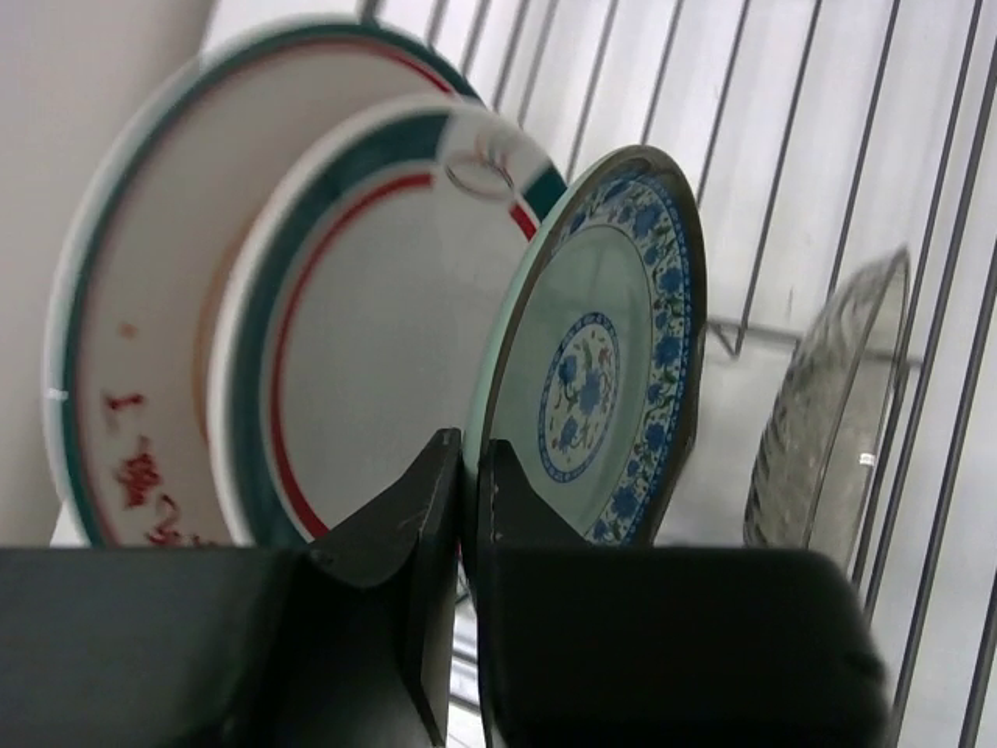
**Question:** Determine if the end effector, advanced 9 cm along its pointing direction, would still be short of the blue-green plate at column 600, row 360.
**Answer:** nope

